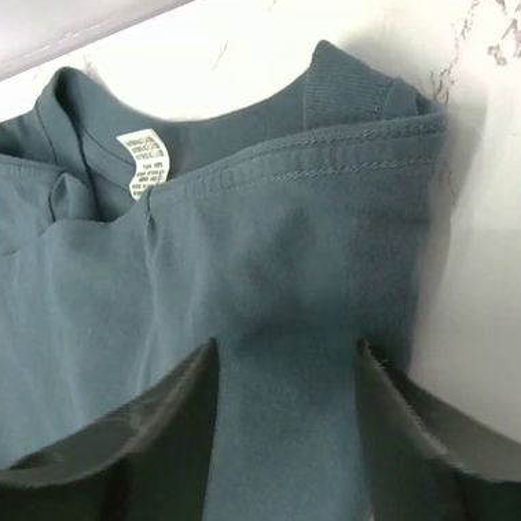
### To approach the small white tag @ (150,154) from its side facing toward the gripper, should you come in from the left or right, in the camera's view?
right

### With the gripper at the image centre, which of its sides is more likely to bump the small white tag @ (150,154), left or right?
left

